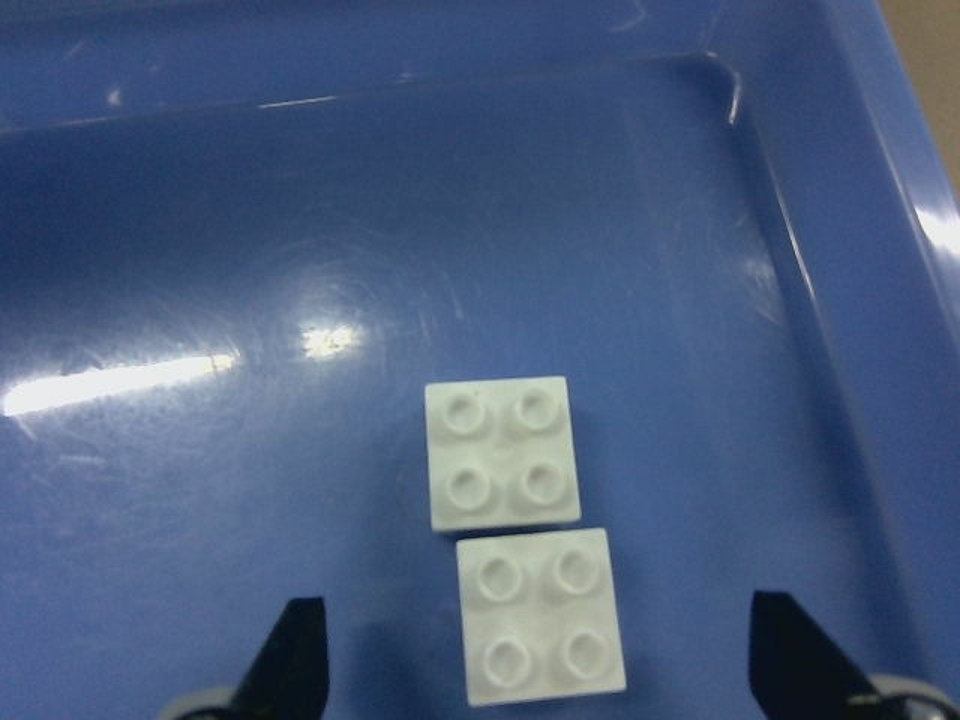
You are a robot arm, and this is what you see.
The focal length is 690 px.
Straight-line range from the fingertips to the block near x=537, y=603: 1.9 cm.
